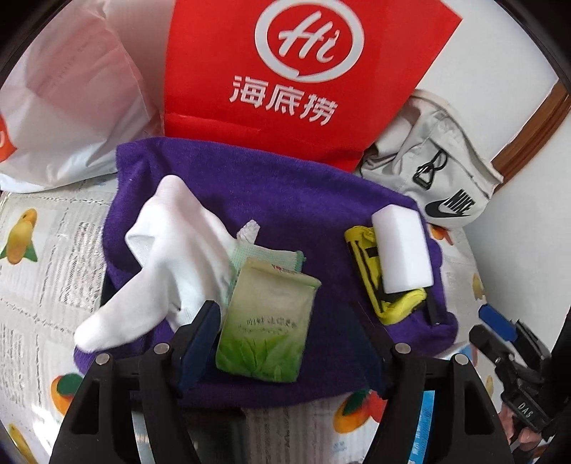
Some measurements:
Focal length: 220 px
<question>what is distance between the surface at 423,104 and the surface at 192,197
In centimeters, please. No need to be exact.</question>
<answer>27cm</answer>
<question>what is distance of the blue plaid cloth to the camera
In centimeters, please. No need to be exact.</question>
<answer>I can't see the blue plaid cloth here.</answer>
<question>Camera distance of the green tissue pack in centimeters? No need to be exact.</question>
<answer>12cm</answer>
